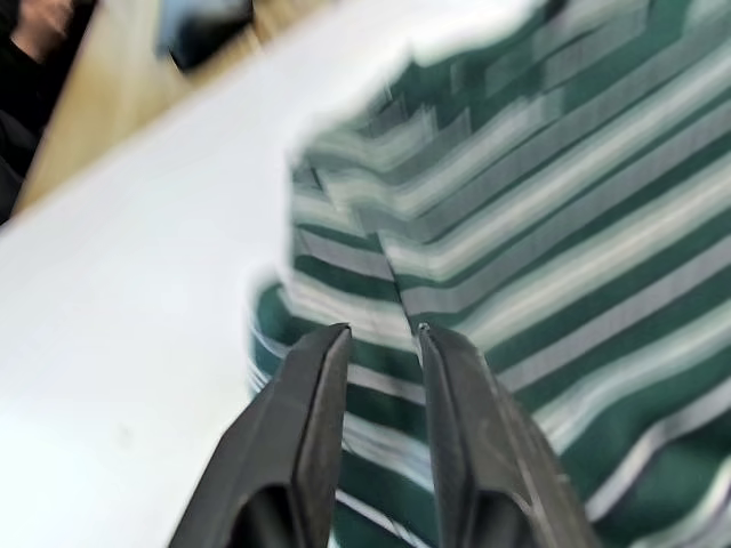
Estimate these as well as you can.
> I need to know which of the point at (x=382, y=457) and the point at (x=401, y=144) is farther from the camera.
The point at (x=401, y=144).
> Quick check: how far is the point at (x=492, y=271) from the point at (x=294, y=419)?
About 0.105 meters.
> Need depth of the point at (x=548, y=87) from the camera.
About 0.175 meters.
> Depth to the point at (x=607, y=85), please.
About 0.162 meters.
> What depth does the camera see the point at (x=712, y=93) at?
About 0.141 meters.
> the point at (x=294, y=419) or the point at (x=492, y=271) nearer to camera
The point at (x=294, y=419).
